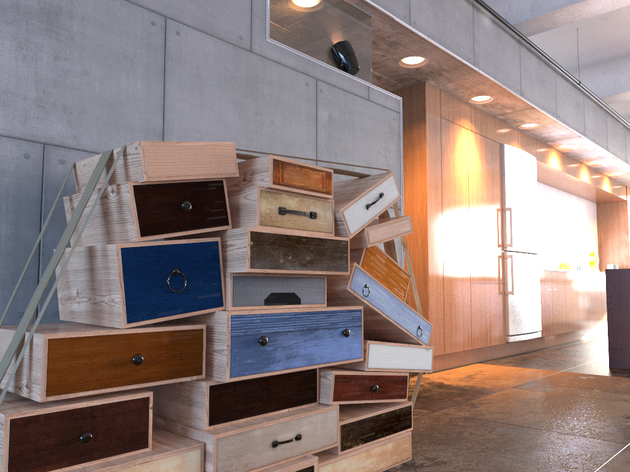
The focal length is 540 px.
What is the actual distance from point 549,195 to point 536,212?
2.26 metres

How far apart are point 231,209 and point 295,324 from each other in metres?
0.48

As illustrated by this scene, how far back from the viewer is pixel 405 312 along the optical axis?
2541 mm

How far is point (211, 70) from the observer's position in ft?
8.81

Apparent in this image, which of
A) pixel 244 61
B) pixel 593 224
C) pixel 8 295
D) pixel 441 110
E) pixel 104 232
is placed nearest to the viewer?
pixel 104 232

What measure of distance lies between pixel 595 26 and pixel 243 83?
5.60m

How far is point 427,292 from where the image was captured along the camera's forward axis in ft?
16.3

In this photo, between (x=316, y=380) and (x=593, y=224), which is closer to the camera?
(x=316, y=380)

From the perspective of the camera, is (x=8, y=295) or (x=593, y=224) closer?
(x=8, y=295)

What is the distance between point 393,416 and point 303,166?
3.87 feet

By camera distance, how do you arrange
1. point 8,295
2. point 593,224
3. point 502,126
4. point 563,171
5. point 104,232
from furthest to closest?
point 593,224 > point 563,171 > point 502,126 > point 8,295 > point 104,232

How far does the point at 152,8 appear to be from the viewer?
2456 millimetres

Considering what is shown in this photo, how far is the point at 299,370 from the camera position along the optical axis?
201 centimetres

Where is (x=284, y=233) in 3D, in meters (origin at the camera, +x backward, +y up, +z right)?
(-1.93, 0.05, -0.19)

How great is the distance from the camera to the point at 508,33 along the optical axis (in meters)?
5.40

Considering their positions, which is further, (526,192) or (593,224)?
(593,224)

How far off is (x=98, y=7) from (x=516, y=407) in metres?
3.24

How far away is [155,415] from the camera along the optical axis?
1942 millimetres

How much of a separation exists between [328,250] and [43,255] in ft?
3.53

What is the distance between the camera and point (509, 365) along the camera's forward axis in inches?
214

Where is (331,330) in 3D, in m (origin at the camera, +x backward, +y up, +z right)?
(-2.15, -0.33, -0.02)

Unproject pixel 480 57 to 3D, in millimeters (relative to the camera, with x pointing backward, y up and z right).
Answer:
(-4907, 1717, 1283)

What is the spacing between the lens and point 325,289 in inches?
86.7
